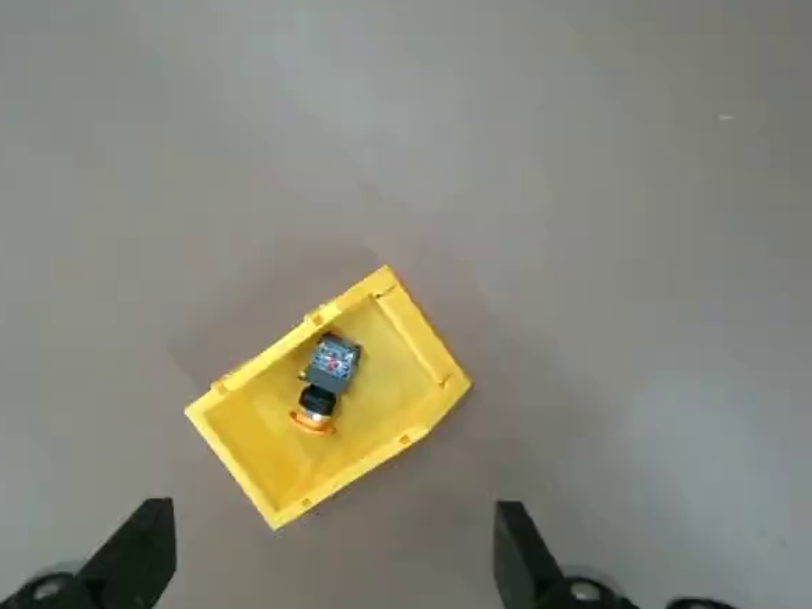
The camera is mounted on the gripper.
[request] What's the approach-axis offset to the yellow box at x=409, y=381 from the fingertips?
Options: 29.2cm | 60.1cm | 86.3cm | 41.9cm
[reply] 29.2cm
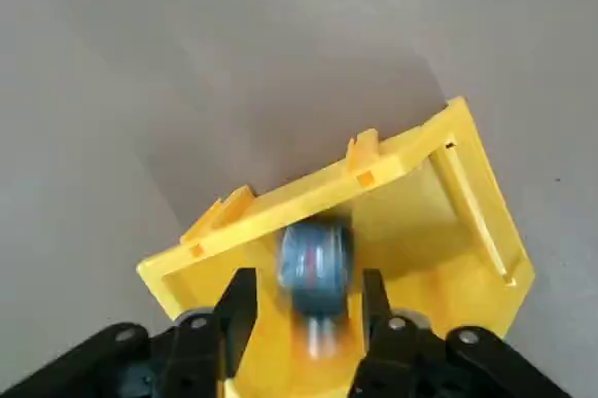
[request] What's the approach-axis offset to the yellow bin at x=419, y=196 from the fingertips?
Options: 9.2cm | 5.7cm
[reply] 9.2cm
